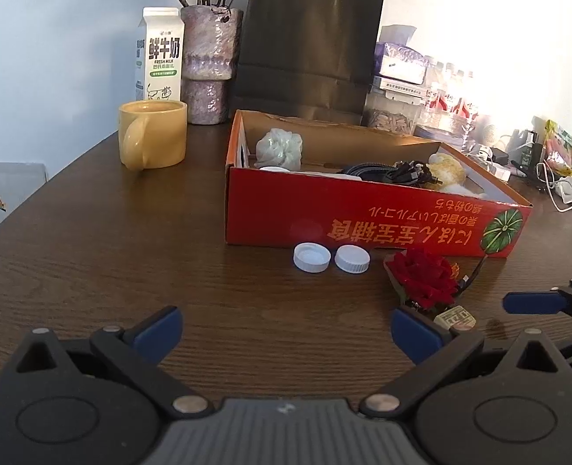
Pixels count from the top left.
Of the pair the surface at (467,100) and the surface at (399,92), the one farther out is the surface at (467,100).
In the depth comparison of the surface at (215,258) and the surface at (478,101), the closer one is the surface at (215,258).
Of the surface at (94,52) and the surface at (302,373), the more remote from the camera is the surface at (94,52).
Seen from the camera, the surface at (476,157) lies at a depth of 65.0 cm.
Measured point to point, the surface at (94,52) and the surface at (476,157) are 94.1 cm apart.
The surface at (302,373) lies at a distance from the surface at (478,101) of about 78.1 cm.
